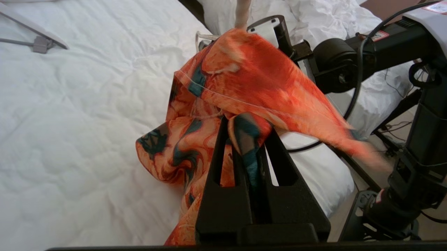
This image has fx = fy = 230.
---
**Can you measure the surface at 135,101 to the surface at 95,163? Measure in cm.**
That's roughly 19.6 centimeters.

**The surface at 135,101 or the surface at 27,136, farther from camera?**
Looks like the surface at 135,101.

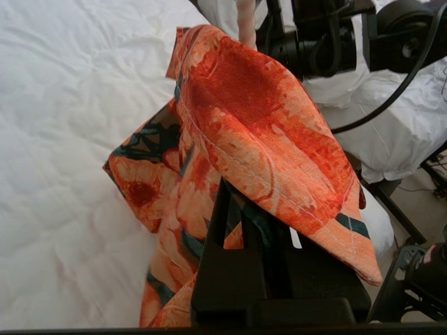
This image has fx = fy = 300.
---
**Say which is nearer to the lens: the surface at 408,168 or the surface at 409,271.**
The surface at 409,271, I think.

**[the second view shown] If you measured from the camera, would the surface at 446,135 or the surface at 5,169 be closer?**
The surface at 5,169 sits closer.

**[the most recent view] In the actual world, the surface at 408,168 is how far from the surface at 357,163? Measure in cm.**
~18.2 centimeters

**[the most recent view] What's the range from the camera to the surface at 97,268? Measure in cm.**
Its depth is about 42.6 centimeters.

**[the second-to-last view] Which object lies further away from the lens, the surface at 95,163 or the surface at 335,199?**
Looks like the surface at 335,199.

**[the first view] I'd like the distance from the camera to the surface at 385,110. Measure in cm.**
Looks like 109.6 centimeters.

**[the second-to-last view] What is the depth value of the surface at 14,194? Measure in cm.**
Somewhere near 38.5 centimeters.

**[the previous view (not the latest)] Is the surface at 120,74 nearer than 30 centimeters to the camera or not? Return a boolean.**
False

